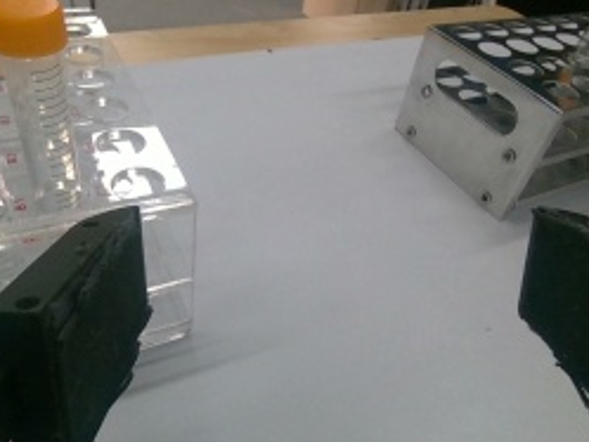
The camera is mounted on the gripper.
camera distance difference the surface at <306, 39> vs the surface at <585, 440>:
295 millimetres
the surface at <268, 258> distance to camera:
250 millimetres
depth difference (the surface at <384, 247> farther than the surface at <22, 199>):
116 millimetres
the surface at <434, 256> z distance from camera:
269 millimetres
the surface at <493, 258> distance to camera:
276 millimetres
